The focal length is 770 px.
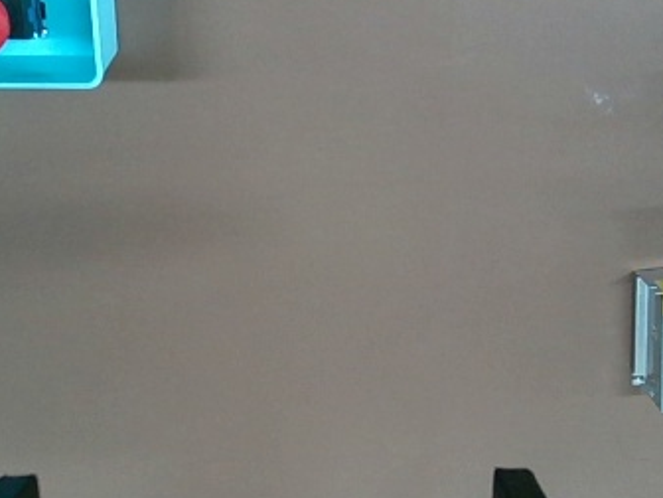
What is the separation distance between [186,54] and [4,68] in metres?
0.112

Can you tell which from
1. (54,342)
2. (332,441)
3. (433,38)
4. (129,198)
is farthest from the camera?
(332,441)

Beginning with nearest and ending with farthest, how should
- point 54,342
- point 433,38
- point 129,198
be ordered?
point 433,38, point 129,198, point 54,342

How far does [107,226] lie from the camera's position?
0.536 m

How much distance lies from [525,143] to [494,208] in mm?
51

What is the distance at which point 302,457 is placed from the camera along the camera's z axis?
615 mm

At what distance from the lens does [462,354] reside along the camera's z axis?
1.922ft

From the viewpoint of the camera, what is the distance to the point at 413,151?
20.63 inches

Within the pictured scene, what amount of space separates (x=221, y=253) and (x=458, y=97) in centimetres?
19.8

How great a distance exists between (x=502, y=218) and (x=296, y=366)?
188 millimetres

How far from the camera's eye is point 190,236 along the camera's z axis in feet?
1.776

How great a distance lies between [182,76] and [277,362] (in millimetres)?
224

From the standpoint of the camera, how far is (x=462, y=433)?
612 millimetres

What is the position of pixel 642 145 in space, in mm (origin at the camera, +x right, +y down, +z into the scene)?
(215, -72, 529)

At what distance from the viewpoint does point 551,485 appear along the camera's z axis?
2.081 ft

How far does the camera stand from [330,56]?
0.498 meters

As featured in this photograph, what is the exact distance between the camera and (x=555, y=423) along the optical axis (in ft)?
2.008

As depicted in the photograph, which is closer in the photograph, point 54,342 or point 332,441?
point 54,342

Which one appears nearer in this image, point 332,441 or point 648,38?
point 648,38

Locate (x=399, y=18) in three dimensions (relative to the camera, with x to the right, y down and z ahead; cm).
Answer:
(4.4, -15.0, 49.0)

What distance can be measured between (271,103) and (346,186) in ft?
0.255

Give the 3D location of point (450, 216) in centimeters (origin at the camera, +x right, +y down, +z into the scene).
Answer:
(8.4, -2.4, 54.3)

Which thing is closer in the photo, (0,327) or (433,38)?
(433,38)
